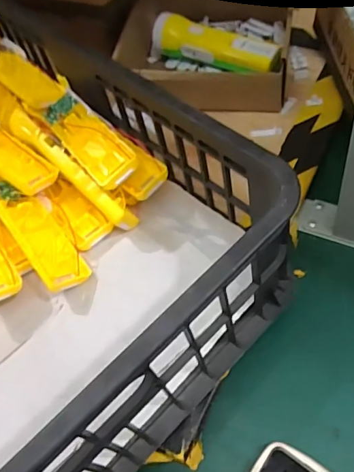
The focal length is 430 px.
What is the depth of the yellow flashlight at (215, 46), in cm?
55.6
